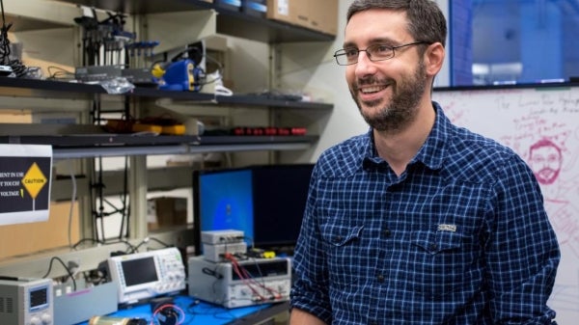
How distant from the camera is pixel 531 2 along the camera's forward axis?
3.39 meters

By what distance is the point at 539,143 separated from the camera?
2.86 meters

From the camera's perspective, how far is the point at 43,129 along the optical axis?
7.41ft

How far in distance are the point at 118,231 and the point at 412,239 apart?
73.2 inches

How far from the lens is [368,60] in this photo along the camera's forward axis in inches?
51.0

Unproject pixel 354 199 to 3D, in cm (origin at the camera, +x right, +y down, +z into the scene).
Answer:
(14, 8, 143)

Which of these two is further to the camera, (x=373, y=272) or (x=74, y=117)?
(x=74, y=117)

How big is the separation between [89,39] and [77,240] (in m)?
0.82

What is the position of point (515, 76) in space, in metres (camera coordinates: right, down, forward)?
(1.18, -0.45, 3.38)

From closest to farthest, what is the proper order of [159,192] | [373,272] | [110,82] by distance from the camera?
[373,272]
[110,82]
[159,192]

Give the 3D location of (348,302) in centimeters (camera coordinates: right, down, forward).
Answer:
(13, 30, 137)

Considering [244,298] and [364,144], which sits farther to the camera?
[244,298]

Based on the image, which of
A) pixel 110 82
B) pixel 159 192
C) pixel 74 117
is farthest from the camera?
pixel 159 192

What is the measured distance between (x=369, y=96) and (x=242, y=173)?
189 cm

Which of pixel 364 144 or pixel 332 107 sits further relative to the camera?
pixel 332 107

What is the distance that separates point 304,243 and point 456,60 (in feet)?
7.11

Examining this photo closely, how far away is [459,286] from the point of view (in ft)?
4.17

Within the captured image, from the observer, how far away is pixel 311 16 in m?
3.26

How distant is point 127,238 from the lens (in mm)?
2832

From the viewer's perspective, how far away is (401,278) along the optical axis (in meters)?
1.31

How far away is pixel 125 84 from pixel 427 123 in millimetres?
1227

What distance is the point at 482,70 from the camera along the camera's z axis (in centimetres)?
349

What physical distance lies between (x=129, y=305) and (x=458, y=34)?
7.05 ft
